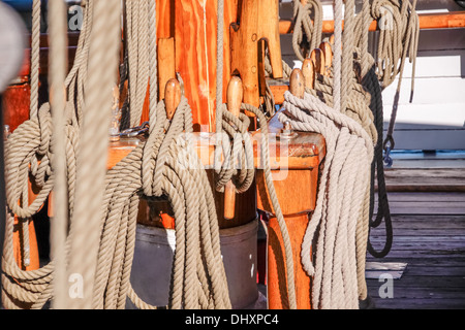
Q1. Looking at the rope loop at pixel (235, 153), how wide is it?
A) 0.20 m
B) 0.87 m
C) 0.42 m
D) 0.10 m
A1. D)

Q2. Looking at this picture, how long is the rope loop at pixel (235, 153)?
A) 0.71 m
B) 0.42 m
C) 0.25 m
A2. C)

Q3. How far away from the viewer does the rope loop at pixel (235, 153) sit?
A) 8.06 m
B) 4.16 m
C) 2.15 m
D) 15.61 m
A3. C)

